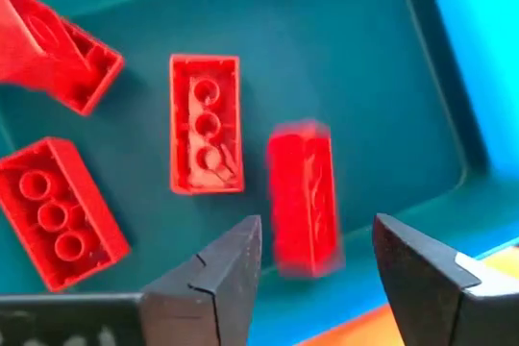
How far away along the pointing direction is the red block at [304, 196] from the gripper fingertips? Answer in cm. Still 3.1 cm.
